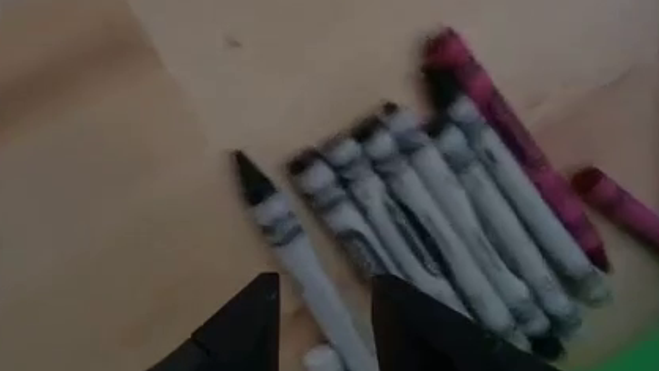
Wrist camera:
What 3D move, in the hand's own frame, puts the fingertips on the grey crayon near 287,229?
Left: 0.9 cm, up: 0.8 cm, forward: 2.0 cm
